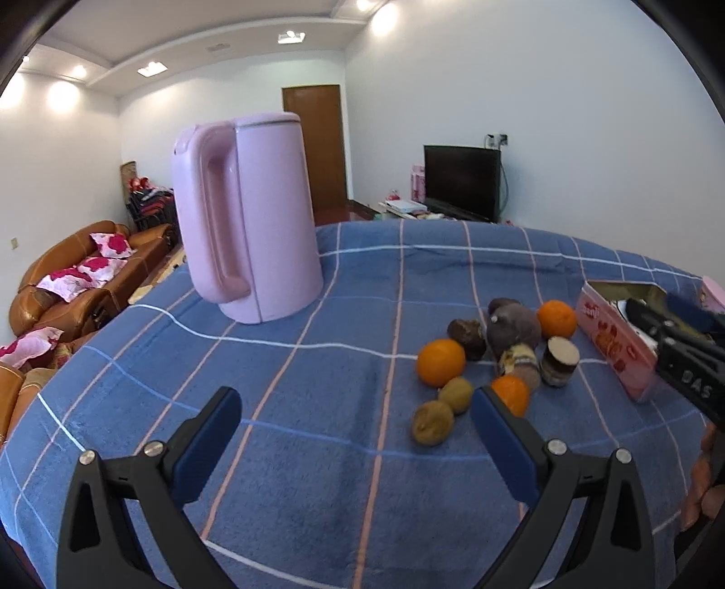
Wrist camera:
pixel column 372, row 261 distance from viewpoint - 0.36 m
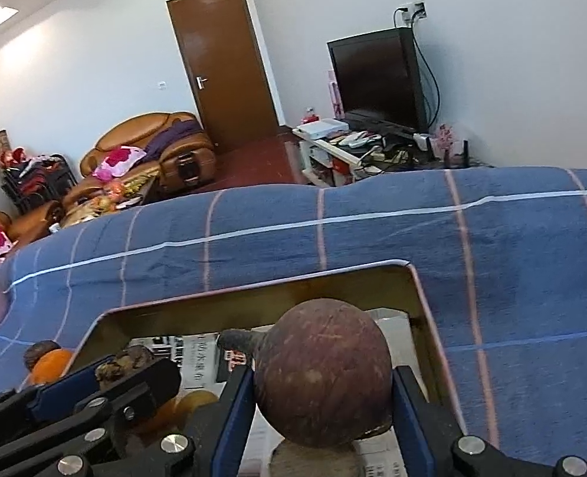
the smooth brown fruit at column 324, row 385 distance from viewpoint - 0.09 m
